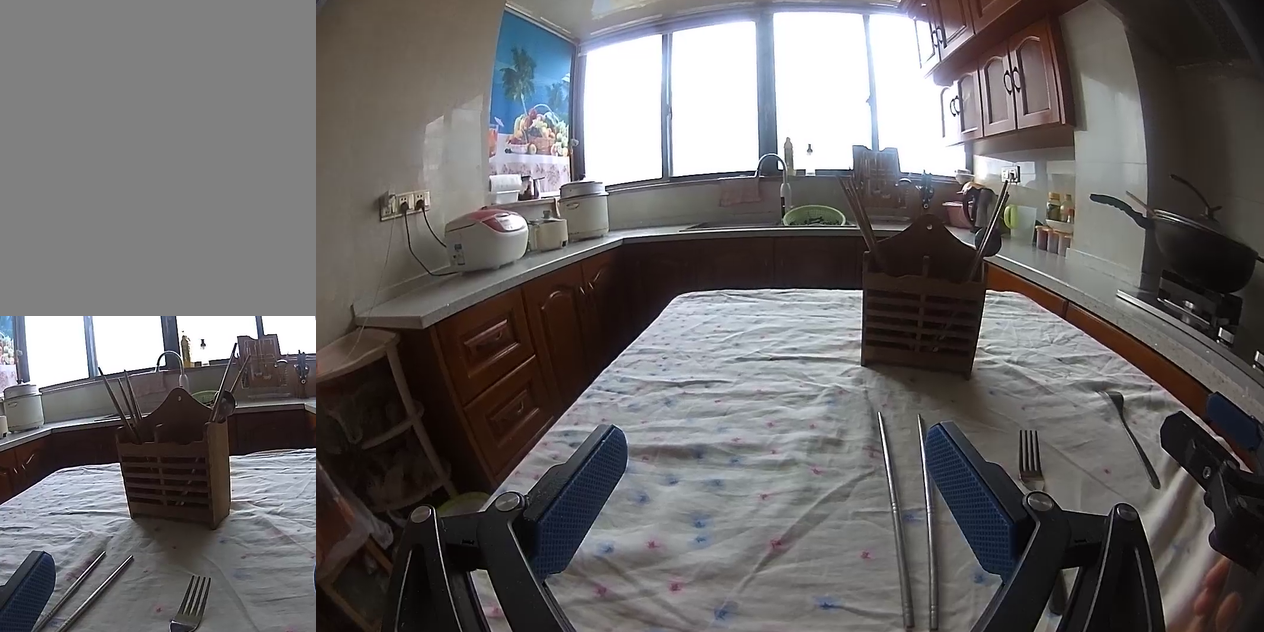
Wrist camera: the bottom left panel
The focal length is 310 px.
Depth reading at the slatted wooden utensil caddy at column 175, row 465? Answer: 0.405 m
Depth reading at point column 254, row 336? Answer: 2.027 m
Depth reading at point column 129, row 439? Answer: 0.461 m
Depth reading at point column 299, row 501? Answer: 0.432 m
Depth reading at point column 38, row 570? Answer: 0.096 m
